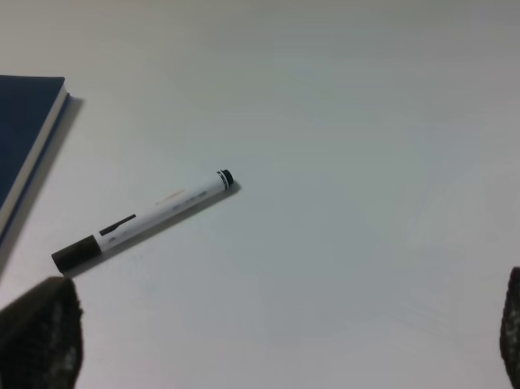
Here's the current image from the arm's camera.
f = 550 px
How much do the fingers need to go left or right to get in line with the navy notebook? Roughly is fine.
Answer: 22 centimetres to the left.
How distant is the white pen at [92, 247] from the gripper fingertips? Roughly is fine.
Answer: 31 centimetres.
What is the depth gap between the gripper fingertips and the navy notebook, along the approach direction only? Roughly is fine.
Answer: 36 centimetres.
